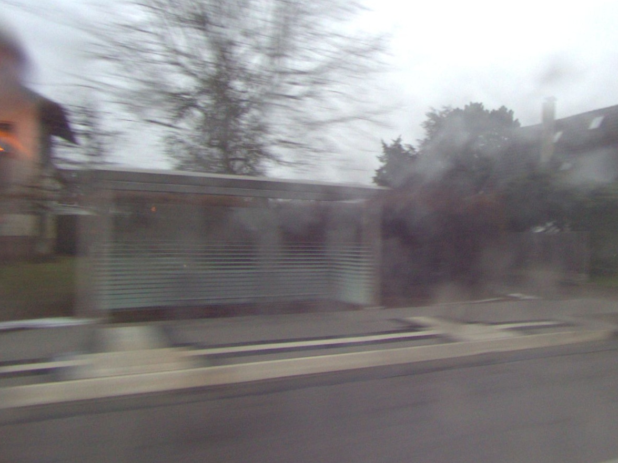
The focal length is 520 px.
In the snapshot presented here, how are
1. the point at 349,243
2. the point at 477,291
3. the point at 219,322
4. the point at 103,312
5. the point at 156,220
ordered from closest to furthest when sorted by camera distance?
the point at 219,322
the point at 103,312
the point at 156,220
the point at 349,243
the point at 477,291

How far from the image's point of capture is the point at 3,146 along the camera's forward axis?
2116 cm

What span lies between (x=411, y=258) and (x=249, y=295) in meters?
6.19

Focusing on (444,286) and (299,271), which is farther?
(444,286)

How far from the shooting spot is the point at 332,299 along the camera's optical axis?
35.4 ft

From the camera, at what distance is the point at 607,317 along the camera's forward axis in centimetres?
989

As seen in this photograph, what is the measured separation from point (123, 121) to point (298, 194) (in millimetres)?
5613

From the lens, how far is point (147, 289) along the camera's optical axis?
31.4ft

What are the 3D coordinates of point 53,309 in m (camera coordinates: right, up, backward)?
(-4.75, -1.42, -10.42)

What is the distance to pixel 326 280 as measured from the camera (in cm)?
1060

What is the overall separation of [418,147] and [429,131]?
523 centimetres

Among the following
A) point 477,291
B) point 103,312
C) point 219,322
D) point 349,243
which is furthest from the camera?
point 477,291

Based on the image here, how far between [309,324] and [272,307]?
223 centimetres

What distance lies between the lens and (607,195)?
16.9m

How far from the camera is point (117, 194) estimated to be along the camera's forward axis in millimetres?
10490

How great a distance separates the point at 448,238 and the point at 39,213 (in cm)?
1024

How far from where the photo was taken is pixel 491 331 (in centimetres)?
804

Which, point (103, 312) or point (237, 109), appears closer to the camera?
point (103, 312)

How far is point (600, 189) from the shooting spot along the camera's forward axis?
17.2 m

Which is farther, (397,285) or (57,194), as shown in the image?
(397,285)

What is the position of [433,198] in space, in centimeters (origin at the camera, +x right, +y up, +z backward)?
(338, 87, -1373)

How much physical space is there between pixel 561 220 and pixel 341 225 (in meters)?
12.4

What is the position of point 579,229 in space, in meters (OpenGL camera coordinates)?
(10.04, 0.07, -18.21)
